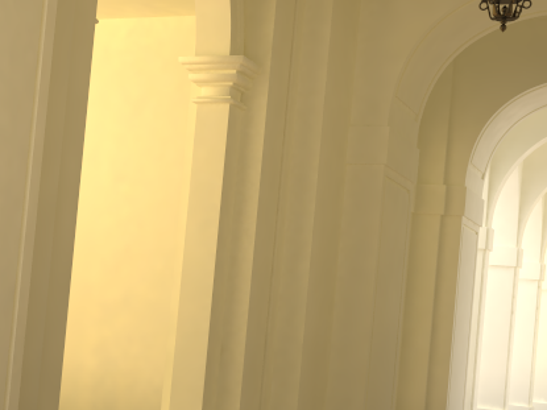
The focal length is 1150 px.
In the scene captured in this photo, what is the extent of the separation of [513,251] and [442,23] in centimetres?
1340

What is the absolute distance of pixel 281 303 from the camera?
481 inches

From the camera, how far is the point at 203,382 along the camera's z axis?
11.2 m

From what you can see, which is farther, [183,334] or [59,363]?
[183,334]

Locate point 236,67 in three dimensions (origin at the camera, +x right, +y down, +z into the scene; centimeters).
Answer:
(-37, -133, 1140)

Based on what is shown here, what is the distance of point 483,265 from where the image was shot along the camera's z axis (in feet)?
73.3

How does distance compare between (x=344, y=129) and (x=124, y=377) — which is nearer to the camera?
(x=344, y=129)

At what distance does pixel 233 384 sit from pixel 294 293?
128cm

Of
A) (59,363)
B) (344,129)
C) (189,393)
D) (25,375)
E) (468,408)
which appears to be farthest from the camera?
(468,408)

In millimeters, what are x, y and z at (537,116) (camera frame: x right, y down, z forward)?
(4862, -1615, 22390)

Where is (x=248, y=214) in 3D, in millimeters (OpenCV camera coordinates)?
(-257, 96, 11645)

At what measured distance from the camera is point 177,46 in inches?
758

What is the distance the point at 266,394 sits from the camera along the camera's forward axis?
12.0 meters

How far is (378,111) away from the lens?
1320cm

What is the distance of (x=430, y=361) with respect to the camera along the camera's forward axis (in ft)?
56.2

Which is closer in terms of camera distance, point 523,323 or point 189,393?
point 189,393

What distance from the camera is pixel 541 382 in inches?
1292

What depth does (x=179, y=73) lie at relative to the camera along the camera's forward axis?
62.9 feet

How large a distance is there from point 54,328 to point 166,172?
437 inches

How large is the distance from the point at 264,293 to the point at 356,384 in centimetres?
175

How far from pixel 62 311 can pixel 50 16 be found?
8.18 ft

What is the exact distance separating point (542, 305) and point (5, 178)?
28.7 m

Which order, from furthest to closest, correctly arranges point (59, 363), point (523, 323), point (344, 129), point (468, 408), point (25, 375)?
point (523, 323)
point (468, 408)
point (344, 129)
point (59, 363)
point (25, 375)
